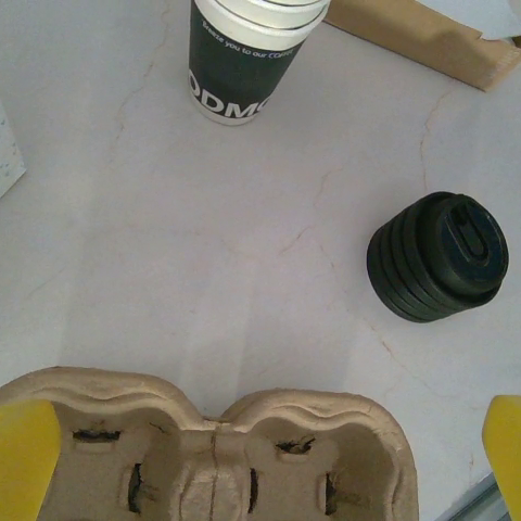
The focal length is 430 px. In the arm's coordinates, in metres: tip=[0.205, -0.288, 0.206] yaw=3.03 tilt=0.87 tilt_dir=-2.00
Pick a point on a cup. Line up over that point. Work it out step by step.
Cup: pixel (242, 56)
Where the gripper would land: (182, 421)
Gap right in the image ≈ 0.023 m
Gap up in the image ≈ 0.217 m
Image right, in the arm's axes = (cos(yaw), sin(yaw)) = (cos(3.03), sin(3.03)) = (-0.994, 0.111)
Image up, in the arm's axes = (-sin(yaw), cos(yaw)) = (-0.111, -0.994)
Move = gap right × image right + gap up × image up = 0.023 × (-0.994, 0.111) + 0.217 × (-0.111, -0.994) = (-0.047, -0.213) m
Target = tip + move = (0.205, -0.288) + (-0.047, -0.213) = (0.158, -0.501) m
Distance to move = √((-0.047)² + (-0.213)²) = 0.218 m
Lined up to begin with (within 0.02 m)? 0.218 ≥ 0.02, so no
